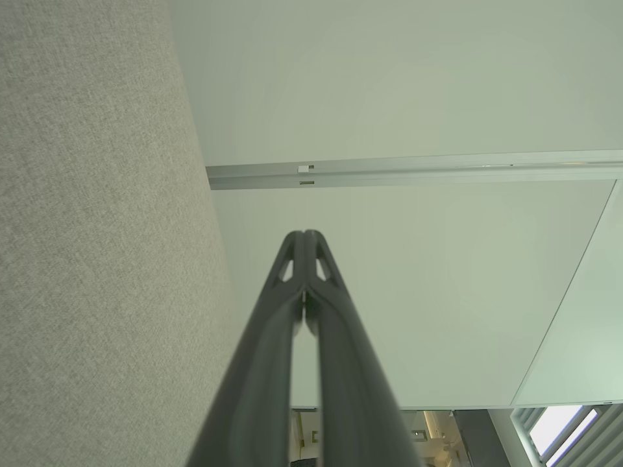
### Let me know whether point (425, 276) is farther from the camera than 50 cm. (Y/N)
Y

